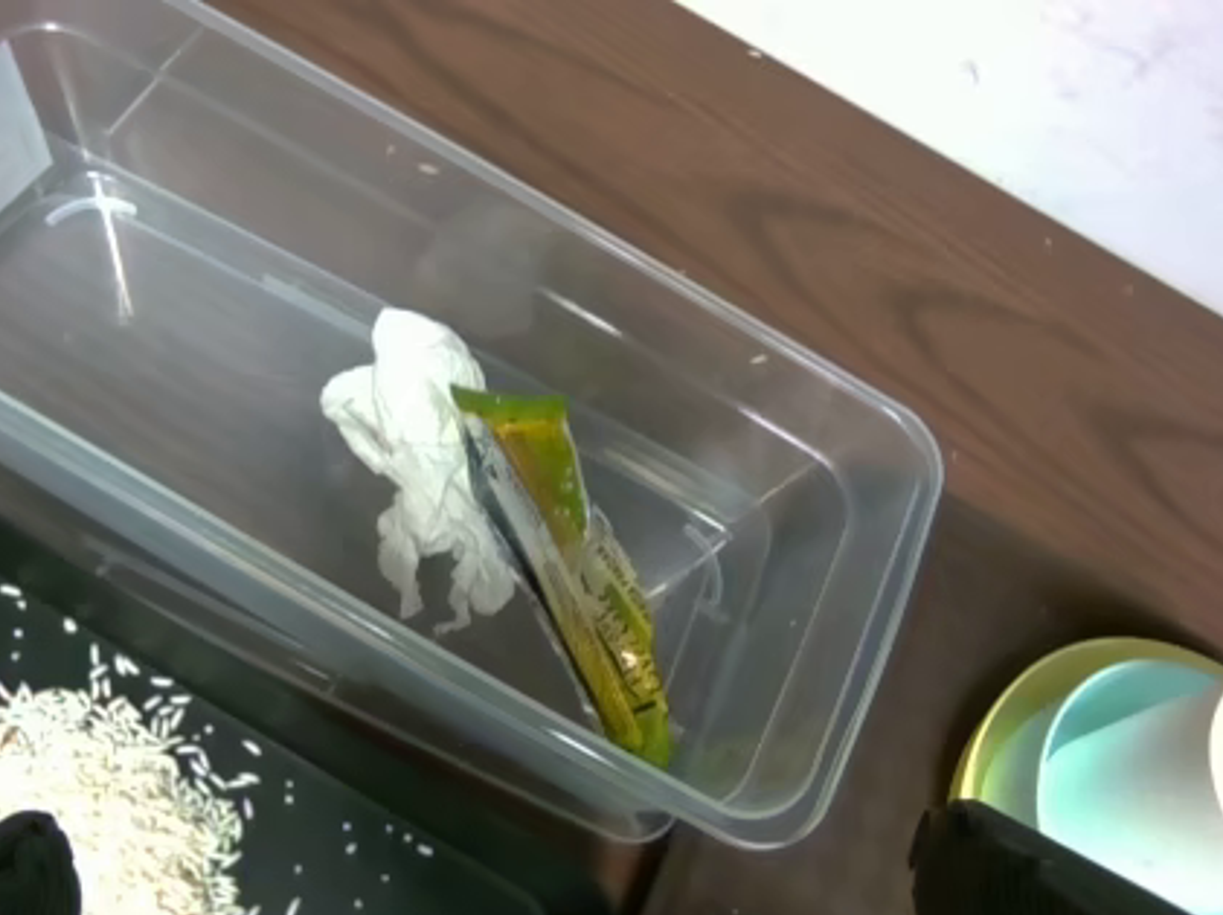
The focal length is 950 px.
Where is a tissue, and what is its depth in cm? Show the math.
Position in the image: (387, 408)
Edge pixels: (378, 325), (482, 614)
Size in pixels = sqrt((482 - 378)^2 + (614 - 325)^2) = 307 px
True size: about 10.2 cm
Depth = focal length * true size / size in pixels = 950 * 10.2 / 307 = 31.6 cm
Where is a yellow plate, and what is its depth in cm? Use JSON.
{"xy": [1053, 678], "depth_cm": 34.2}
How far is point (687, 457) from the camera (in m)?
0.349
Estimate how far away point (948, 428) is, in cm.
40.4
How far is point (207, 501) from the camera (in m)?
0.324
